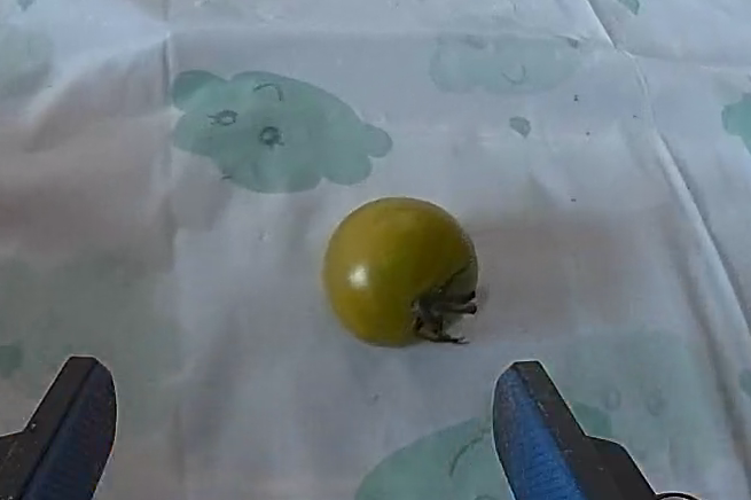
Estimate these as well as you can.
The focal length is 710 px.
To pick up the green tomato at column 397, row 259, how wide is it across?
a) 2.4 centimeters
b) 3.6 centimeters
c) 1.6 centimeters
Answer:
b)
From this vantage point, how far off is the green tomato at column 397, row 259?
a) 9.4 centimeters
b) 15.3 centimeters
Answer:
b)
